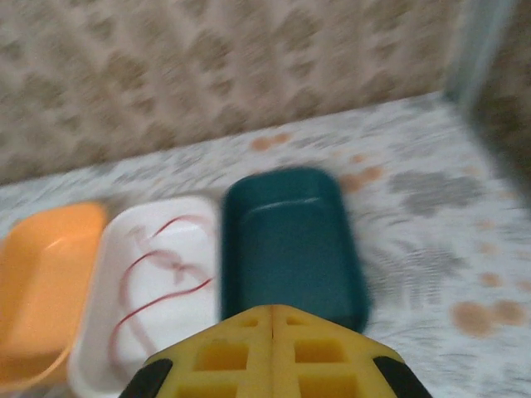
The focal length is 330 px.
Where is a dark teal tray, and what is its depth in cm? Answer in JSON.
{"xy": [288, 252], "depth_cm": 44.9}
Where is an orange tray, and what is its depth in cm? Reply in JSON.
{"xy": [48, 252], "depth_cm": 51.4}
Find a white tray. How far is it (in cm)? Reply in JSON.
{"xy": [158, 257], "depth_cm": 48.0}
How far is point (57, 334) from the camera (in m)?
0.43
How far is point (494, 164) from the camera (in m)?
0.48
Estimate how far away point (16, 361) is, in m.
0.42
